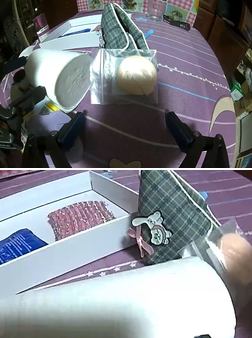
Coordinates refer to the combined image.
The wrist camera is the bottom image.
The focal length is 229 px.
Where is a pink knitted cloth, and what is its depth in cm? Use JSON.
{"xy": [81, 217], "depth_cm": 27.8}
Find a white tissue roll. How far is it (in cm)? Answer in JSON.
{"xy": [113, 321], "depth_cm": 11.5}
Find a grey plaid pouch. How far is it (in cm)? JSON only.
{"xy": [169, 213], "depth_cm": 18.4}
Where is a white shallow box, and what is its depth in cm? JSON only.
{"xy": [30, 265], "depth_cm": 21.1}
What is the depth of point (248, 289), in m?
0.18
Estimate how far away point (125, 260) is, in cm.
24.0
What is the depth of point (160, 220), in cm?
18.8
